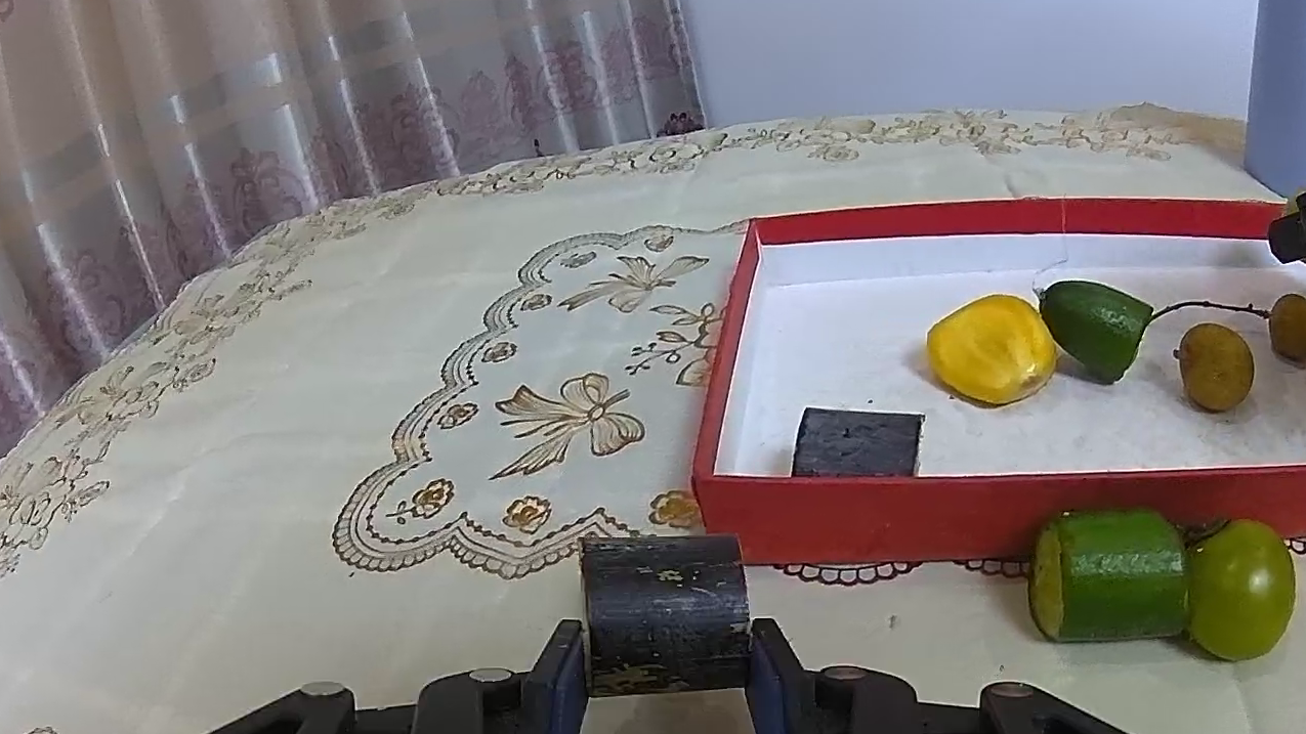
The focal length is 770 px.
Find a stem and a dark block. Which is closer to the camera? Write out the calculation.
Stem: pixel (1176, 307), depth ≈ 27.9 cm
Dark block: pixel (835, 441), depth ≈ 20.3 cm
Depths: 20.3 < 27.9
Closer: dark block
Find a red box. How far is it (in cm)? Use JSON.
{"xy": [789, 519], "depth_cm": 20.5}
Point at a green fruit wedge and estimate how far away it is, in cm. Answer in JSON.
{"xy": [1096, 320], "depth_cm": 23.5}
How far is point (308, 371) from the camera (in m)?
0.395
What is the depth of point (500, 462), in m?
0.287
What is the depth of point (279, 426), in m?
0.351
